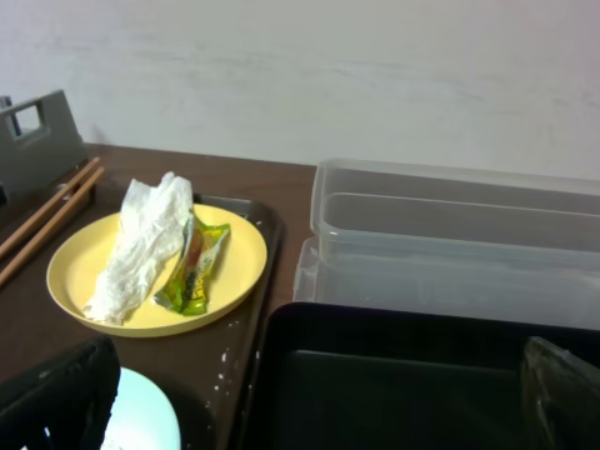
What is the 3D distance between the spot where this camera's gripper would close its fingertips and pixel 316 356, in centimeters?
21.9

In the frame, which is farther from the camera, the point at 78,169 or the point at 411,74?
the point at 78,169

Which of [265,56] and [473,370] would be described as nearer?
[473,370]

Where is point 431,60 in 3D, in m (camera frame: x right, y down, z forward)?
(0.169, -0.211, 0.513)

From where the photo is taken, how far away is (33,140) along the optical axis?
48.8 cm

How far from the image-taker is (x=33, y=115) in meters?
0.505

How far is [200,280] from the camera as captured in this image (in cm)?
35.0

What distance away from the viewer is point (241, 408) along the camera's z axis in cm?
26.2

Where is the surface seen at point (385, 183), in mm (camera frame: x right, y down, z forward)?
(80, -39, 377)

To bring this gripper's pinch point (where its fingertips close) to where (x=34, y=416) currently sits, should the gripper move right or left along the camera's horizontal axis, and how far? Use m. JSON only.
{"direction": "left", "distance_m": 0.047}

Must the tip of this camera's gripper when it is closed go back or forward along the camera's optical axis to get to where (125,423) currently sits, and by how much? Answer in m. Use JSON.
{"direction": "forward", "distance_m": 0.133}

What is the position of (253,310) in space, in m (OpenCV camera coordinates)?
(-0.038, 0.070, 0.333)

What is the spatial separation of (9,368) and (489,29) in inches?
23.00

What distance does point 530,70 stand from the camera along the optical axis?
50.1 centimetres

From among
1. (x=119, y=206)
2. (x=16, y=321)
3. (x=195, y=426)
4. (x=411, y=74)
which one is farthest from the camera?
(x=411, y=74)

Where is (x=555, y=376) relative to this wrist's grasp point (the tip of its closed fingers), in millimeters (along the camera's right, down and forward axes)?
(47, -5, -18)

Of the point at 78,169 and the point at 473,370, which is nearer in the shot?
the point at 473,370

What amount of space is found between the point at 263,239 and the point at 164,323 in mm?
120

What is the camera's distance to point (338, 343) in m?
0.302

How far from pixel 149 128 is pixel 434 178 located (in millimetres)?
435

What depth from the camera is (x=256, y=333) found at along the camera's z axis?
0.322 meters

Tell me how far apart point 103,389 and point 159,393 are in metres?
0.145

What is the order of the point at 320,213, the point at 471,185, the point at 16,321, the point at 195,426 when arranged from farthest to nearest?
the point at 471,185 → the point at 16,321 → the point at 320,213 → the point at 195,426

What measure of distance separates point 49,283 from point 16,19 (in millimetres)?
442

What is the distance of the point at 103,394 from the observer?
8.9 centimetres

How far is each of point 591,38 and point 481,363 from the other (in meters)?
0.433

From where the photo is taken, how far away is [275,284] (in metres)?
0.370
